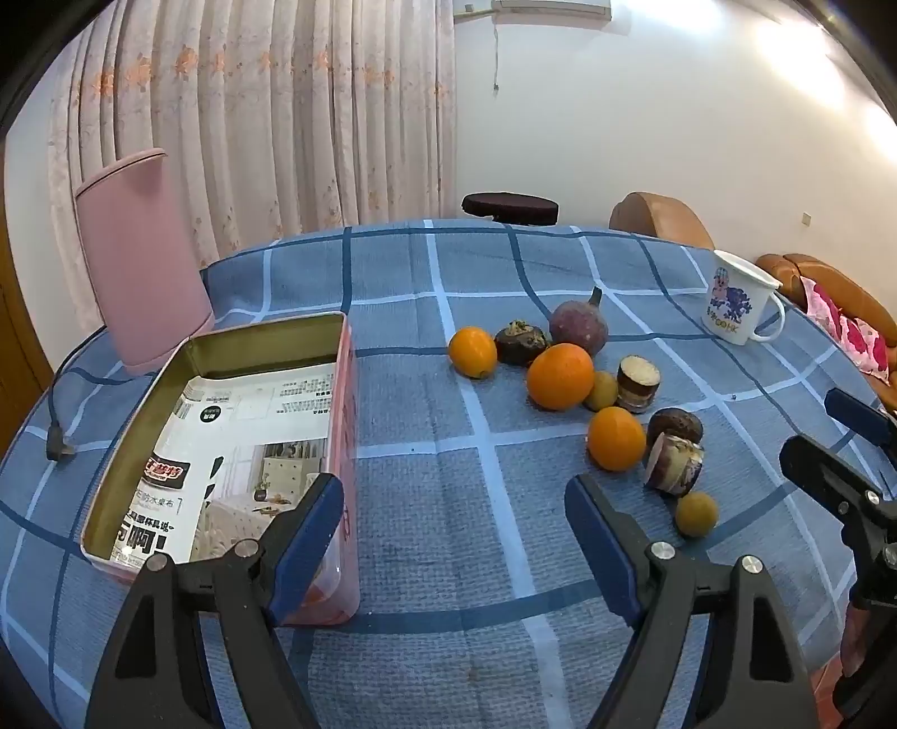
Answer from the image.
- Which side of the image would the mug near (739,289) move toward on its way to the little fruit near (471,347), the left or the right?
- left
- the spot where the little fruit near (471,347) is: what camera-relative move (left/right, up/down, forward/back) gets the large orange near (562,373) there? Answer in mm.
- 56 mm left, then 19 mm up, then 36 mm forward
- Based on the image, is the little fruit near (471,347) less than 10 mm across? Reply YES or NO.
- NO
